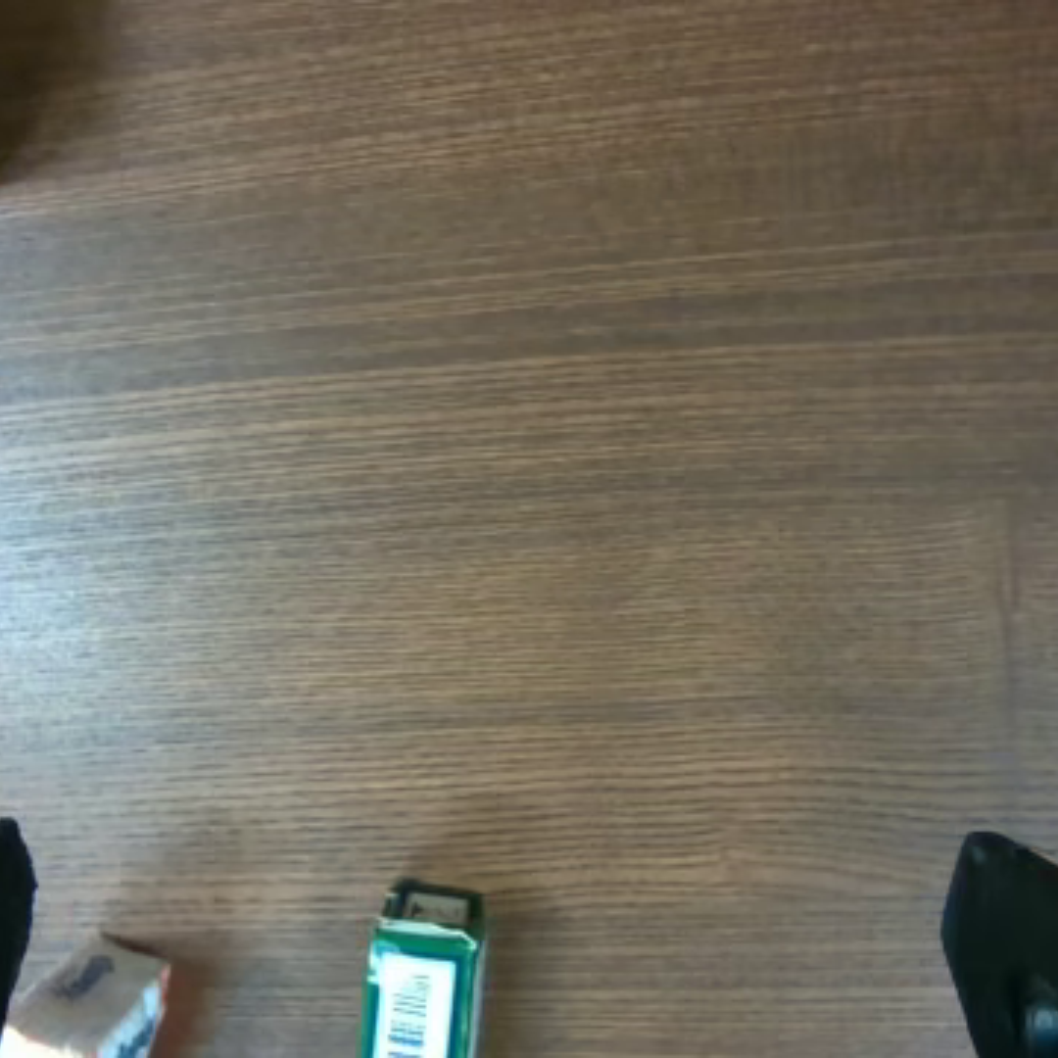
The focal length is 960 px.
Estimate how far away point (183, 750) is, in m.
0.267
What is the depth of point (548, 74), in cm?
26.4
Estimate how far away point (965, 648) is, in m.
0.249
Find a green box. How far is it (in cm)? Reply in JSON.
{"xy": [421, 1015], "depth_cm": 22.7}
